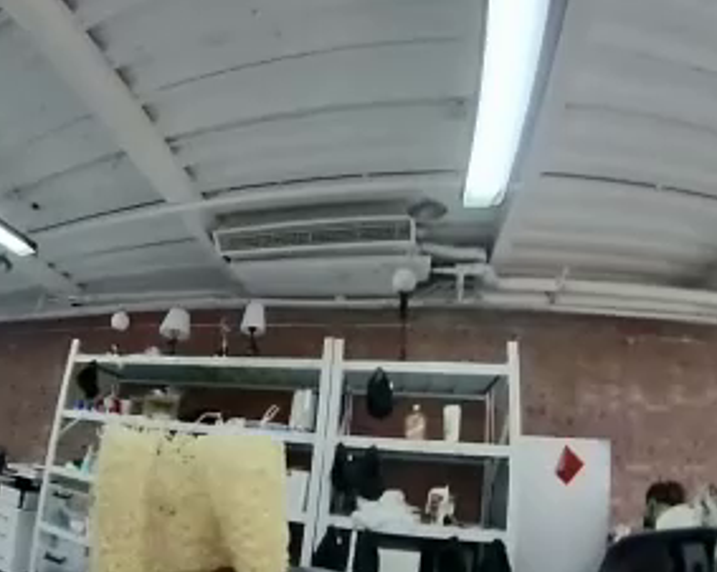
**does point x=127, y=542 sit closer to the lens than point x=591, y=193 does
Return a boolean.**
True

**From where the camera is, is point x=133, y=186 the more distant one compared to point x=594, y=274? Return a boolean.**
False

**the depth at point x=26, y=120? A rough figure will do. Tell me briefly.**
The camera sees point x=26, y=120 at a depth of 5 feet.

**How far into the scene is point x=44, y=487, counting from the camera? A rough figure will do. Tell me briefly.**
Point x=44, y=487 sits 6 feet from the camera.

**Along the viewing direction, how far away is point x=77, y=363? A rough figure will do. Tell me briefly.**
The range from the camera to point x=77, y=363 is 7 feet.

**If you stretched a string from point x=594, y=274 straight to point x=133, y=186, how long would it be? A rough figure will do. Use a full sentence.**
Point x=133, y=186 lies at a distance from point x=594, y=274 of about 11 feet.

